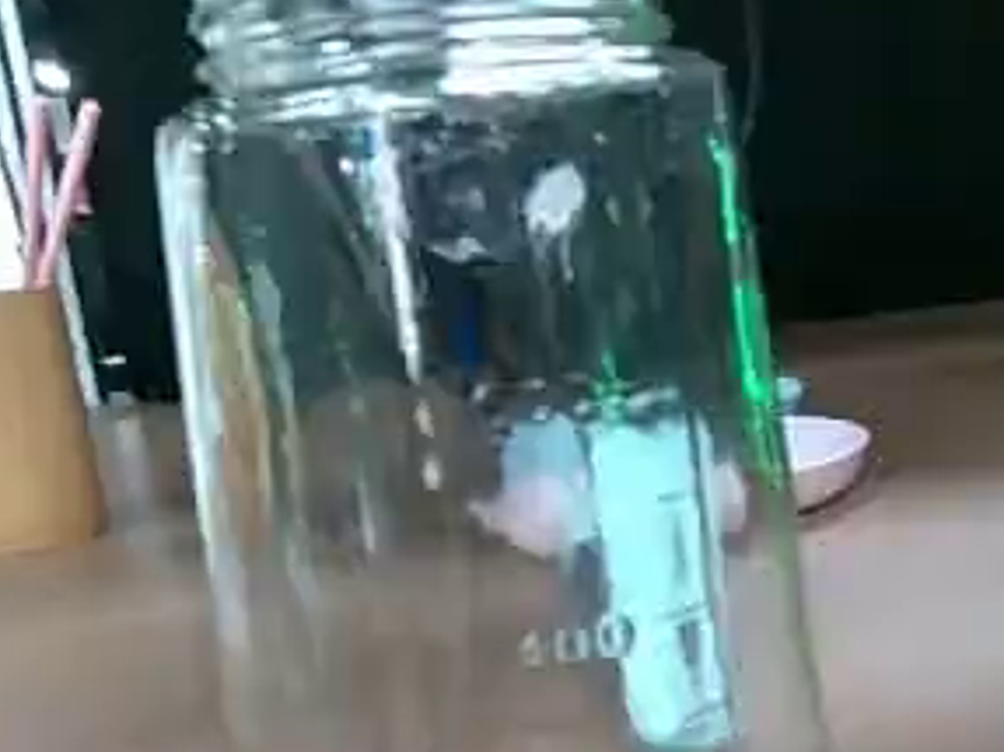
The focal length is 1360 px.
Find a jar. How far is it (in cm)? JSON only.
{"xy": [508, 620], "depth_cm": 15.4}
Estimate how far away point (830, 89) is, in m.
1.29
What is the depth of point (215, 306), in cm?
15.0
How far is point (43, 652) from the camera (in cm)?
50.5
